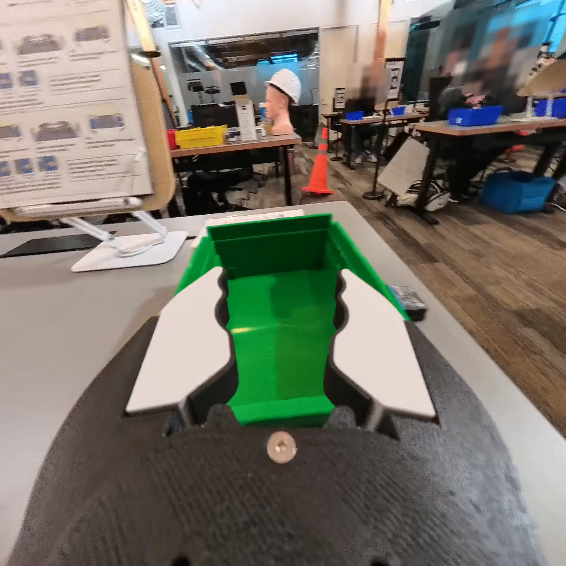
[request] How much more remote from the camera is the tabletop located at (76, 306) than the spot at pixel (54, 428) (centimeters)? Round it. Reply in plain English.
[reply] Approximately 17 centimetres.
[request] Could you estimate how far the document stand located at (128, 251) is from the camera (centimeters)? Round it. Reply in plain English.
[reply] 55 centimetres from the camera.
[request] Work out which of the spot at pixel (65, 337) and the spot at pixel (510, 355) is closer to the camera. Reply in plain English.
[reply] Should be the spot at pixel (65, 337).
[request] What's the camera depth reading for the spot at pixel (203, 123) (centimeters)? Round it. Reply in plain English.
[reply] The depth is 224 centimetres.
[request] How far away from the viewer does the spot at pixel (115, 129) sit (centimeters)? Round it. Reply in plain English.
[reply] Its depth is about 40 centimetres.
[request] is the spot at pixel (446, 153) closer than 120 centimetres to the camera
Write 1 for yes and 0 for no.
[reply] 0
